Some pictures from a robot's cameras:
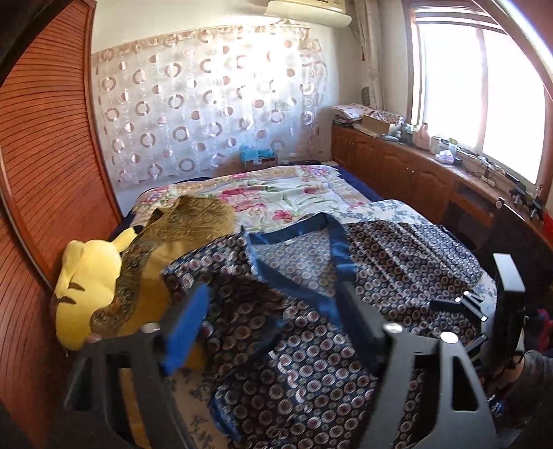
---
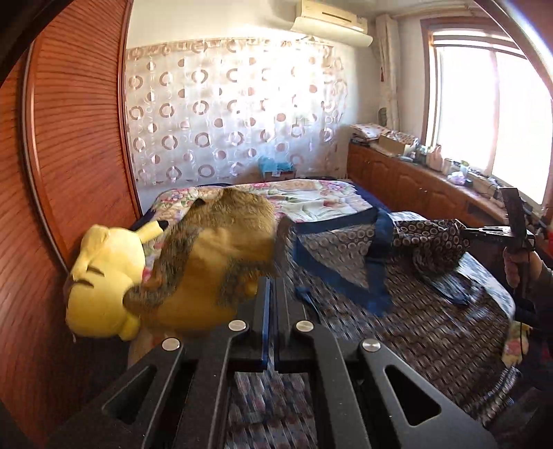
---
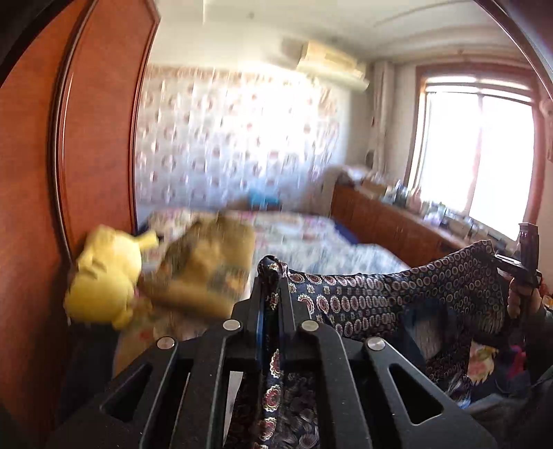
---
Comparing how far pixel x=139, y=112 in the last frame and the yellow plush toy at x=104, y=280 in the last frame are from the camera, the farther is pixel x=139, y=112 in the last frame.
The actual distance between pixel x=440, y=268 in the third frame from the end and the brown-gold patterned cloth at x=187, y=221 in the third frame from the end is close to 50.7 cm.
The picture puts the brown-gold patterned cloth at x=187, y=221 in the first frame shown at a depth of 37.6 cm.
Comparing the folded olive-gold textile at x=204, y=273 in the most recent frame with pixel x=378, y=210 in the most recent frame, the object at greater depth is pixel x=378, y=210 in the most recent frame.
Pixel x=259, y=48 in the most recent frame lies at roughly 164.0 cm from the camera.
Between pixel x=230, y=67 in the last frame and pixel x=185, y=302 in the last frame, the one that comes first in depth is pixel x=185, y=302 in the last frame.
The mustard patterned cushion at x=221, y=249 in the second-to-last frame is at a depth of 32.0 cm.
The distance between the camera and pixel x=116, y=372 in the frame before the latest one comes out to 35.4 cm.
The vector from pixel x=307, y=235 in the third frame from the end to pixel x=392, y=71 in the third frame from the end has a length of 221.9 cm.
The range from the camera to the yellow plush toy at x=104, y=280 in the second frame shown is 43.4 cm.
